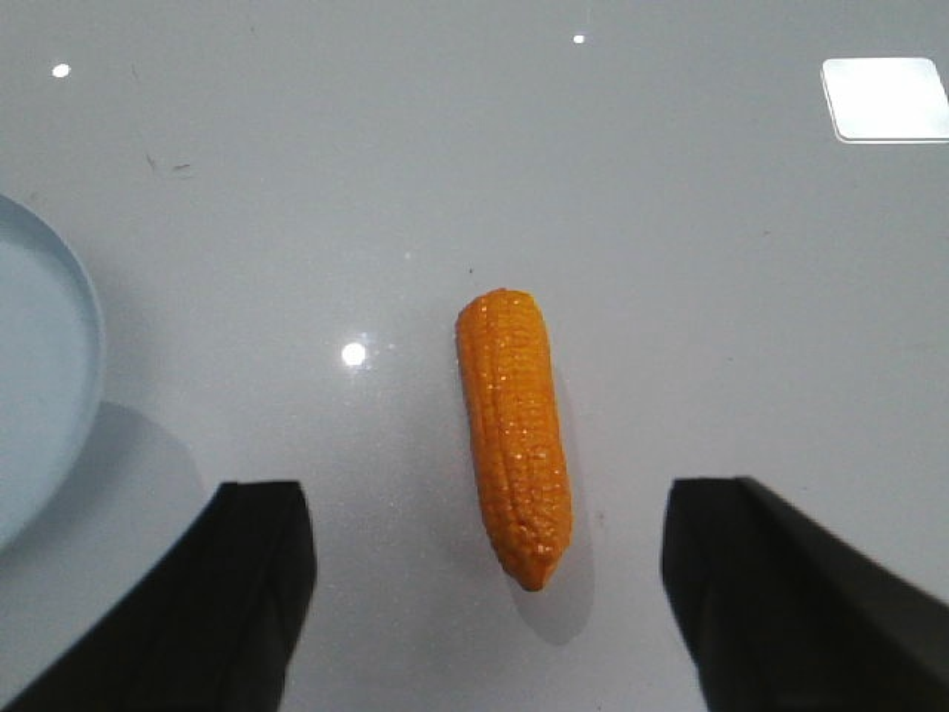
Operator: Along its longest axis, how long is the corn in centimetres? A rough figure will do. Write numbers in words.
Robot: Thirteen centimetres
Operator: What distance separates the corn @ column 498, row 330 from the plate @ column 51, row 315 in centimetres? A rough figure will do. Write numbers in words.
Robot: Twenty-five centimetres
Operator: Estimate depth: the plate. (in centimetres) A rough figure will do. Write numbers in words.
Robot: Thirty-nine centimetres
Operator: For a two-finger grasp, how wide is the corn in centimetres? A rough figure will do. Write numbers in words.
Robot: Four centimetres
Operator: What distance separates the corn from the camera in centimetres? A rough figure will do. Write numbers in words.
Robot: Thirty-three centimetres
